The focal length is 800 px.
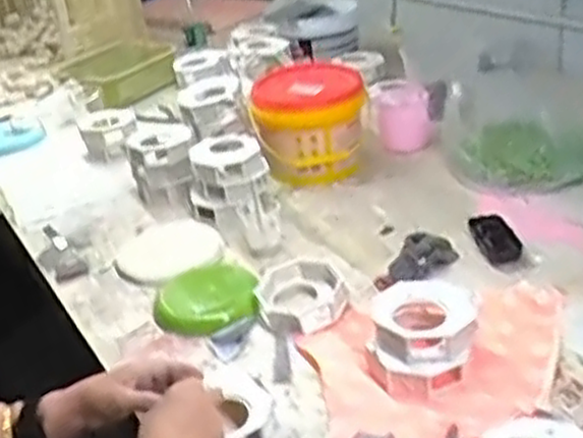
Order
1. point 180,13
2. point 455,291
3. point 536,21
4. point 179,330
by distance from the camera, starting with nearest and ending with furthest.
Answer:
point 455,291 → point 179,330 → point 536,21 → point 180,13

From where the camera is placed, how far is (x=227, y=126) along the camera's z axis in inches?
55.77

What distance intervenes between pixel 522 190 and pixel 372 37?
1033 millimetres

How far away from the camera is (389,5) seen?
6.849 feet

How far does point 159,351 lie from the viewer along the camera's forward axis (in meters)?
1.032

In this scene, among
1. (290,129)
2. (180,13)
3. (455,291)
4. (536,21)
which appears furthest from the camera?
(180,13)

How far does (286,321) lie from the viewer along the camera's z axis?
1016 mm

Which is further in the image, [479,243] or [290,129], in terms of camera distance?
[290,129]

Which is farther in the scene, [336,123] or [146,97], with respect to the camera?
[146,97]

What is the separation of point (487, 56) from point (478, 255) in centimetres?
66.6

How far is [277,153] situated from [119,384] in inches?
24.00

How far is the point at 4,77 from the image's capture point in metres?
1.971

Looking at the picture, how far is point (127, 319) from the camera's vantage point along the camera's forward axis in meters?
1.089

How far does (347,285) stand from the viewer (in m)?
1.060

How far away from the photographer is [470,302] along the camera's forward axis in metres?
0.916

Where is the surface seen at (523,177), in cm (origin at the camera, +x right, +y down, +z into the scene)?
(36.0, -6.4, 126.8)

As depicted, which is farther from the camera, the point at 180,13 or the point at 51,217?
the point at 180,13

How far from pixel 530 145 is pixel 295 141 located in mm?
379

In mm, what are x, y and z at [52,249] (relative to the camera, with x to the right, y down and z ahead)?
(-386, 48, 1284)

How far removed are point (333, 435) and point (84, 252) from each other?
579mm

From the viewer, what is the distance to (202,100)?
55.50 inches

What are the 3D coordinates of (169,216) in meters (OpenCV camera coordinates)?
(-0.202, -0.004, 1.321)

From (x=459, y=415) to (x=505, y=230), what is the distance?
0.357m
